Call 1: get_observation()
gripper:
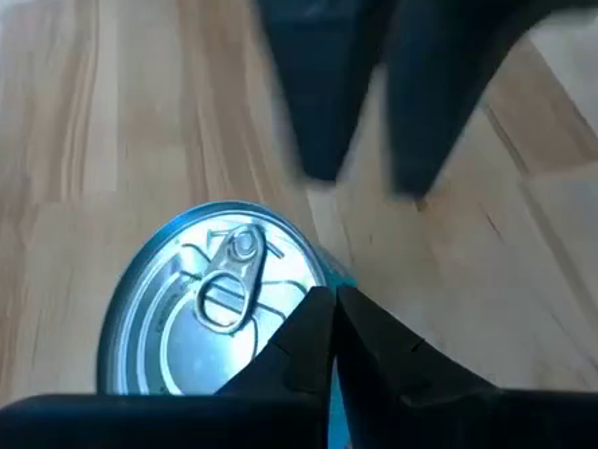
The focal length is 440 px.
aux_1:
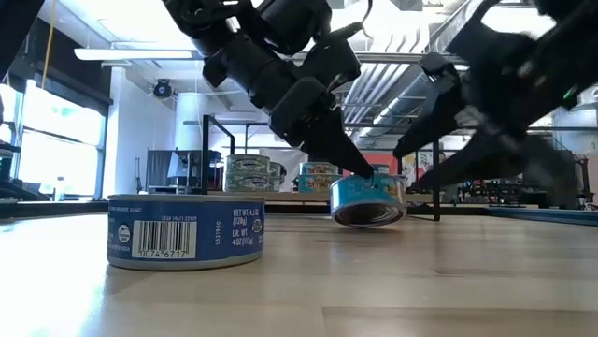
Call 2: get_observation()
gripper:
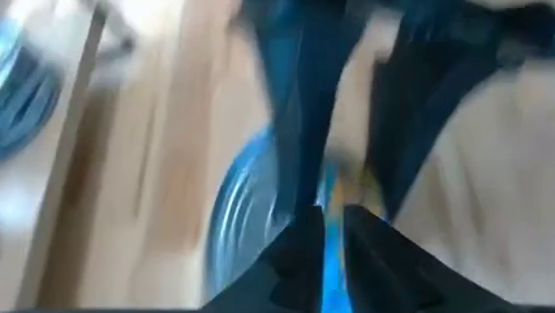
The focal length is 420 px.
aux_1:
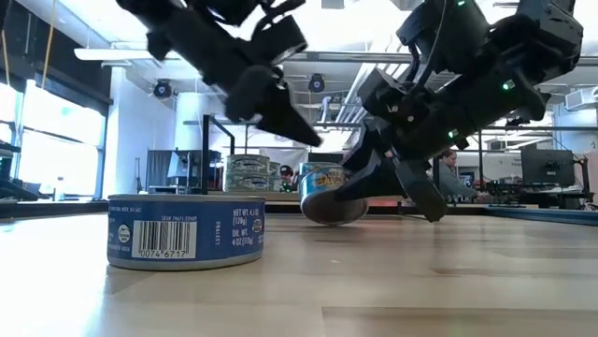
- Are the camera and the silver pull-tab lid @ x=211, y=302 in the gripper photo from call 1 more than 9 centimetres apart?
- yes
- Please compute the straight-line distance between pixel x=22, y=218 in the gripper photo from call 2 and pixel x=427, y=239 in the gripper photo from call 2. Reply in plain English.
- The distance of pixel x=22, y=218 in the gripper photo from call 2 from pixel x=427, y=239 in the gripper photo from call 2 is about 20.6 centimetres.
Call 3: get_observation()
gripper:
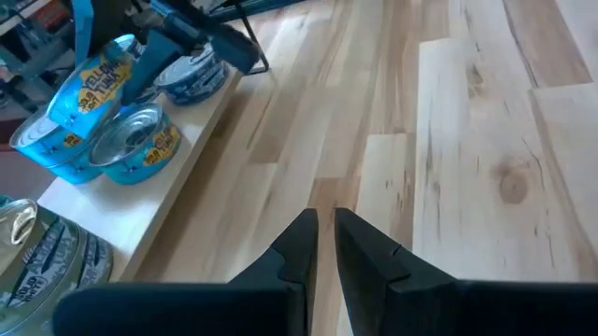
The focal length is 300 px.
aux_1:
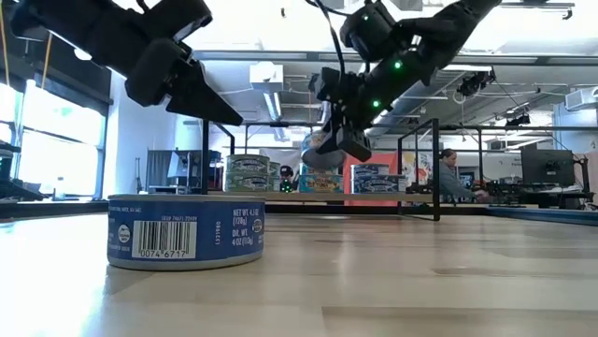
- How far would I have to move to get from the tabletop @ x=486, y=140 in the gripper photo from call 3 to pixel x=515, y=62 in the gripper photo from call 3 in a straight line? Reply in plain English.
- Measured point to point, the tabletop @ x=486, y=140 in the gripper photo from call 3 and pixel x=515, y=62 in the gripper photo from call 3 are 10.3 centimetres apart.
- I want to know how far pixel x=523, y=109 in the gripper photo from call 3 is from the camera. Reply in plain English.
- Pixel x=523, y=109 in the gripper photo from call 3 lies at roughly 24.9 centimetres from the camera.
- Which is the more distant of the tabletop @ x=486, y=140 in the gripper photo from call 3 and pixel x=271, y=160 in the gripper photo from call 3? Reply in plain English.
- Ranking the tabletop @ x=486, y=140 in the gripper photo from call 3 and pixel x=271, y=160 in the gripper photo from call 3 by depth, the farther comes out as pixel x=271, y=160 in the gripper photo from call 3.
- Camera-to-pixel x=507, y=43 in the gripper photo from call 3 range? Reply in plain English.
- The camera's distance to pixel x=507, y=43 in the gripper photo from call 3 comes out to 30.2 centimetres.
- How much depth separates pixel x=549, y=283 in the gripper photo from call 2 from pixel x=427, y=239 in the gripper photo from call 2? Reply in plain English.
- Relative to pixel x=549, y=283 in the gripper photo from call 2, pixel x=427, y=239 in the gripper photo from call 2 is further back by 2.6 centimetres.
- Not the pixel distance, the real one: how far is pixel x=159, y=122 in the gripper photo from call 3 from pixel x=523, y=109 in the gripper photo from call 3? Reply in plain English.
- Taking depth into account, pixel x=159, y=122 in the gripper photo from call 3 and pixel x=523, y=109 in the gripper photo from call 3 are 32.1 centimetres apart.
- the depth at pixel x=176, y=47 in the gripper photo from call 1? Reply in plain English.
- Pixel x=176, y=47 in the gripper photo from call 1 lies at roughly 25.5 centimetres from the camera.
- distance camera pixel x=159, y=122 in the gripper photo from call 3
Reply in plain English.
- The estimated depth of pixel x=159, y=122 in the gripper photo from call 3 from the camera is 28.8 centimetres.
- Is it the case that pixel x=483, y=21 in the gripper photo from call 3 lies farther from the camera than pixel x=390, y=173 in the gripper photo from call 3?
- yes
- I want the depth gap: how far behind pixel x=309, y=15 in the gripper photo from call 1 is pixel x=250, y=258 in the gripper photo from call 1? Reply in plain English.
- Relative to pixel x=309, y=15 in the gripper photo from call 1, pixel x=250, y=258 in the gripper photo from call 1 is further back by 3.7 centimetres.
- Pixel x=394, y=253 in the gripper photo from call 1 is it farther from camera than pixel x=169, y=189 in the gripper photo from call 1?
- no
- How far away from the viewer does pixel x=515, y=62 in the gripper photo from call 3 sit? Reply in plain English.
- Looking through the camera, pixel x=515, y=62 in the gripper photo from call 3 is about 28.4 centimetres away.
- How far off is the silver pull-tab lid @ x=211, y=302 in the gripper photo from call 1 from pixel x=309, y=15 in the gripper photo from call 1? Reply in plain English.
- The distance separating pixel x=309, y=15 in the gripper photo from call 1 and the silver pull-tab lid @ x=211, y=302 in the gripper photo from call 1 is roughly 8.0 centimetres.
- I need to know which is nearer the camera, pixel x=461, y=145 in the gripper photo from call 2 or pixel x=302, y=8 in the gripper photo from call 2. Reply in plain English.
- Of pixel x=461, y=145 in the gripper photo from call 2 and pixel x=302, y=8 in the gripper photo from call 2, the camera is closer to pixel x=302, y=8 in the gripper photo from call 2.
